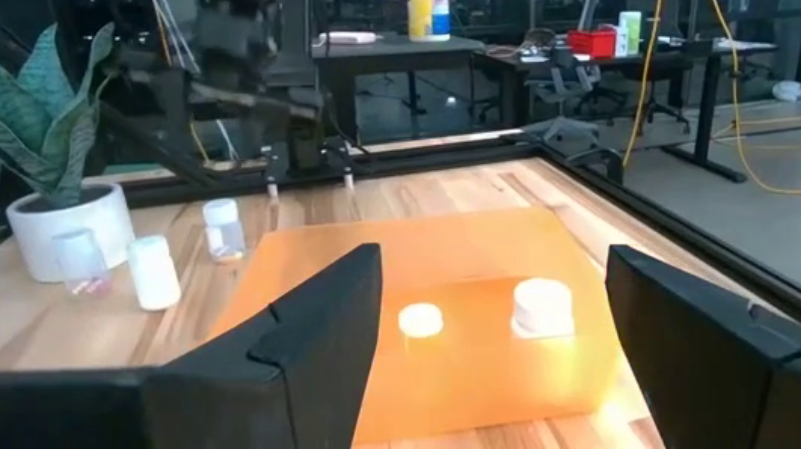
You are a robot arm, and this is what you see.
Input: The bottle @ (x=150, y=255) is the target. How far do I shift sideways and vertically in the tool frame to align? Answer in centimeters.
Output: left 27.8, down 15.5
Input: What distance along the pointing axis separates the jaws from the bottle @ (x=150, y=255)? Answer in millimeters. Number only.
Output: 277
